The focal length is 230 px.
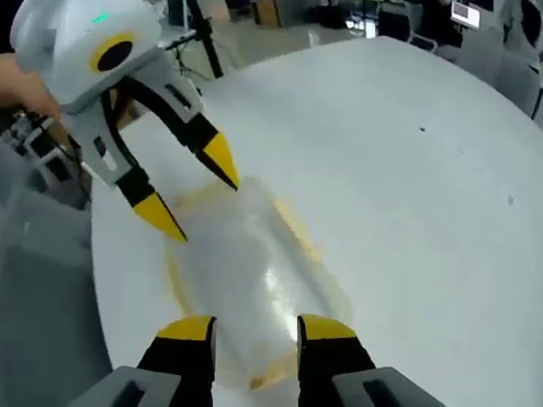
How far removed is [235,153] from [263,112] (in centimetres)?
12.1

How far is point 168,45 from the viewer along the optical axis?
49.6 centimetres

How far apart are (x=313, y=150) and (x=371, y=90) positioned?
0.834 feet

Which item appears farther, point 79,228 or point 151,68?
point 79,228

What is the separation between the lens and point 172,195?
33.1cm

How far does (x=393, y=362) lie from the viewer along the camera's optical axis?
165mm

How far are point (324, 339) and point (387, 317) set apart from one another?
0.160 metres

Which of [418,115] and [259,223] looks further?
[418,115]

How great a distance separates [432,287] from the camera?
0.656 ft

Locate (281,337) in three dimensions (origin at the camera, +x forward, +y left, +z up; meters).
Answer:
(0.202, -0.012, -0.131)

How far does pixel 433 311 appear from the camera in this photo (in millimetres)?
185

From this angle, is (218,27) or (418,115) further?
(218,27)

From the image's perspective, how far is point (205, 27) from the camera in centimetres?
60.2

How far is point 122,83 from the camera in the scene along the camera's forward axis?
128 mm

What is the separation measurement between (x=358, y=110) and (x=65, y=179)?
1429 millimetres

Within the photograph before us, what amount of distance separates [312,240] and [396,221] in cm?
11.0

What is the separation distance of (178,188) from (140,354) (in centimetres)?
24.6

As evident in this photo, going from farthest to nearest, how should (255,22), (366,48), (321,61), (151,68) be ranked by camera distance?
(255,22)
(366,48)
(321,61)
(151,68)

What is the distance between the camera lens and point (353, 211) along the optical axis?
0.273m

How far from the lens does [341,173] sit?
1.016ft

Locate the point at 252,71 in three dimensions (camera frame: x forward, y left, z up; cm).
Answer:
(57.5, 4.6, 36.8)

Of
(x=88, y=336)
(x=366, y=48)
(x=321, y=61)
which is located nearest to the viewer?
(x=88, y=336)

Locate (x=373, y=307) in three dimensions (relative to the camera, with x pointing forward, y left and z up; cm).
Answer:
(20.4, -10.6, -10.5)
